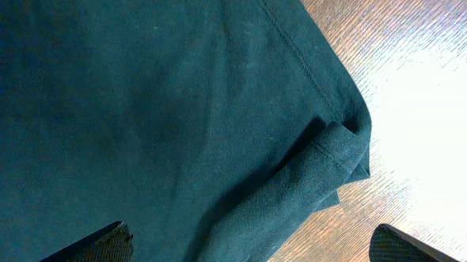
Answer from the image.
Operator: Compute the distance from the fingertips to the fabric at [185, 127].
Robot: From the end effector fingertips to the fabric at [185, 127] it is 13.8 cm.
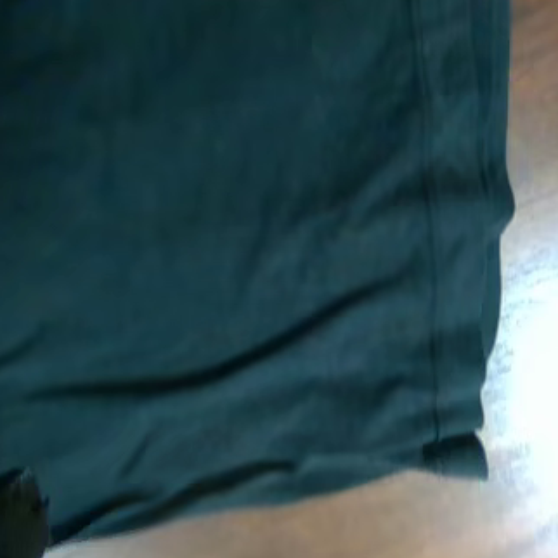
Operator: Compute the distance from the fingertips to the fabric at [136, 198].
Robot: From the end effector fingertips to the fabric at [136, 198] it is 18.0 cm.
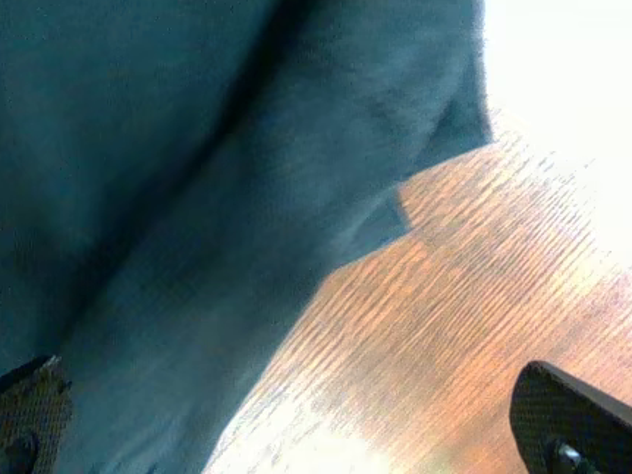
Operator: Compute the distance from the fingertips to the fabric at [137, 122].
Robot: From the end effector fingertips to the fabric at [137, 122] it is 7.9 cm.
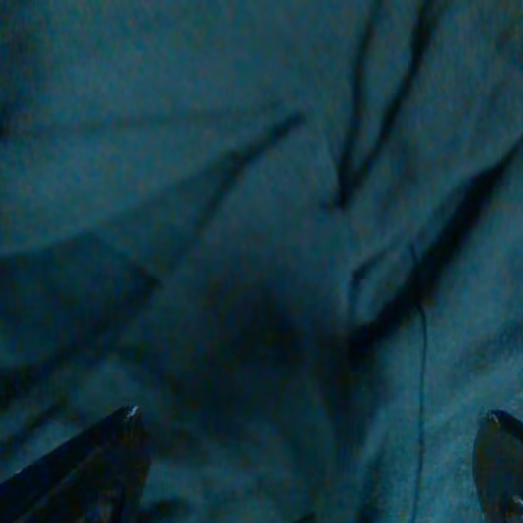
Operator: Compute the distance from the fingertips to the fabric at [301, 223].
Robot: From the end effector fingertips to the fabric at [301, 223] it is 6.3 cm.
